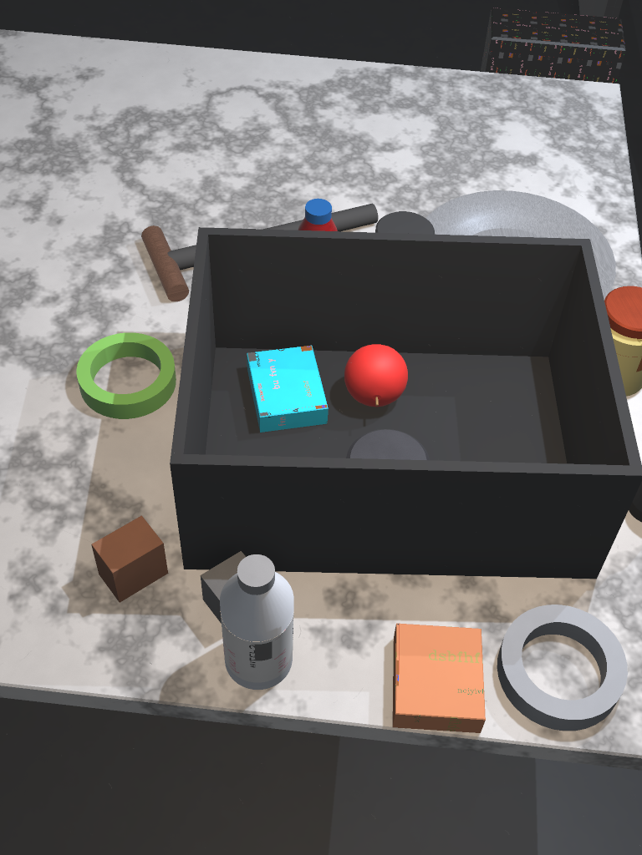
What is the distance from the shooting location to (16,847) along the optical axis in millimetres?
1631

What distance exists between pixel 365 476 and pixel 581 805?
1058 millimetres

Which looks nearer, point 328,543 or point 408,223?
point 328,543

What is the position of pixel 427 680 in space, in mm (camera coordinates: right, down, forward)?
(93, 221, 918)

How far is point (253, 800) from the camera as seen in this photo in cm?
168.9

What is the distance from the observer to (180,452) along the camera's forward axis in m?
0.890

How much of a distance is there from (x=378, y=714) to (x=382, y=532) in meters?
0.161

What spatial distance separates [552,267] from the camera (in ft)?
3.593

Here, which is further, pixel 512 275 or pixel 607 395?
pixel 512 275

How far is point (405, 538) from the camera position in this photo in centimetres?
96.9

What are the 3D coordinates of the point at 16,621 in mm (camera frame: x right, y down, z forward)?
(-282, 180, 974)

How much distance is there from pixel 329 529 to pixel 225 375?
0.282 meters

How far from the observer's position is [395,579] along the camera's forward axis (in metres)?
1.016

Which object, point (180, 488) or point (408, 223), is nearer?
point (180, 488)

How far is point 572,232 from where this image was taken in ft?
4.339

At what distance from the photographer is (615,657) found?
944 millimetres

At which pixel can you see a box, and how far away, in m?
(287, 388), 1.123 m

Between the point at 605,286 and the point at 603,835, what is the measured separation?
3.030 feet

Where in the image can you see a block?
[130, 559]
